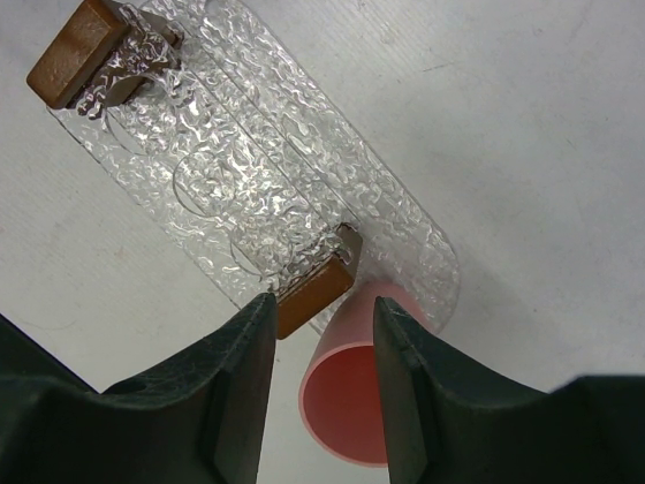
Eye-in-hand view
The surface at (457, 301) sits 12.7 in from the camera.
The surface at (267, 426) sits 15.1 in from the camera.
The surface at (544, 148) sits 11.1 in from the camera.
The surface at (103, 120) sits 9.6 in from the camera.
The surface at (539, 154) sits 11.2 in from the camera.
The surface at (620, 228) sits 11.4 in from the camera.
Measured in 3D, the distance from the surface at (620, 228) to the surface at (103, 120) is 12.6 in.
